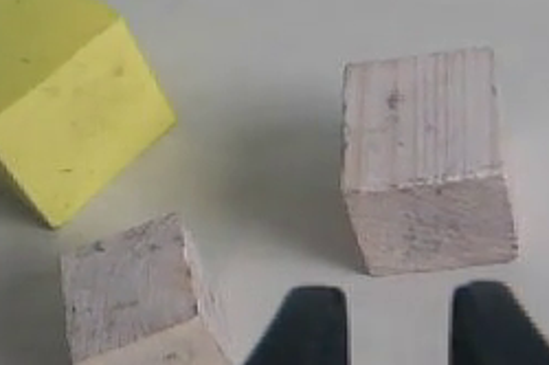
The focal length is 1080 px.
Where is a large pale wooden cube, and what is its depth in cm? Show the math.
Position in the image: (424, 170)
Opposite edges: (409, 58), (436, 270)
Apparent span = √((436 - 409)² + (270 - 58)²) = 214 px
Real span ≈ 6.9 cm
Distance from the camera = focal length · real span / apparent span = 1080 · 6.9 / 214 = 34.8 cm
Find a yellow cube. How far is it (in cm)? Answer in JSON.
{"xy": [29, 62], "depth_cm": 36.8}
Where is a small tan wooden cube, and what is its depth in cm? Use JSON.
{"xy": [148, 337], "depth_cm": 31.5}
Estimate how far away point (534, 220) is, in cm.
36.0
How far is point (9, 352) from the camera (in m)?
0.369
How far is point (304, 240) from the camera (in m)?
0.373
